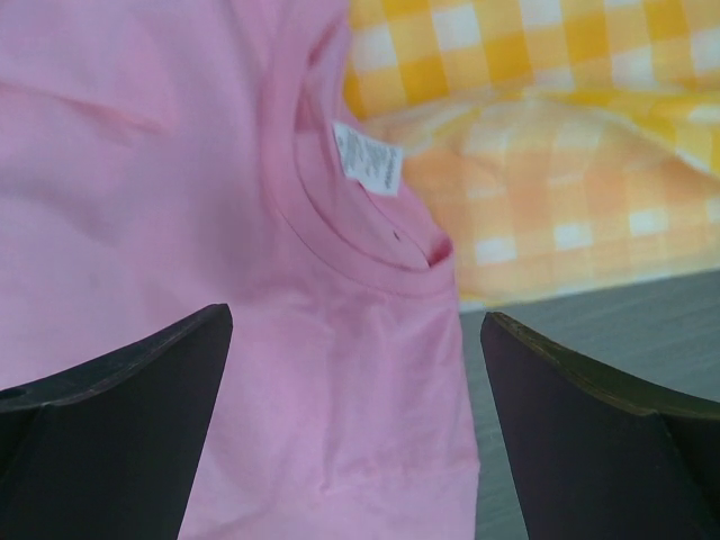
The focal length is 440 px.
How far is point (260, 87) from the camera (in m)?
0.261
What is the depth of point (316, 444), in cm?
28.6
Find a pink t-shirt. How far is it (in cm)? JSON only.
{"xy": [173, 182], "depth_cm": 26.1}
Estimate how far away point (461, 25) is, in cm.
26.5
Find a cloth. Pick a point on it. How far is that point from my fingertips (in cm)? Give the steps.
Where the fingertips would meet: at (353, 322), depth ≈ 14.9 cm
Cloth: at (558, 191), depth ≈ 27.8 cm
Ahead = object depth − fingertip depth = 27.8 − 14.9 = 12.9 cm
Right of the fingertips ≈ 12.7 cm
Down from the fingertips ≈ -6.7 cm
Total distance = √(ahead² + right² + down²) = √(12.9² + 12.7² + (-6.7)²) = 19.3 cm
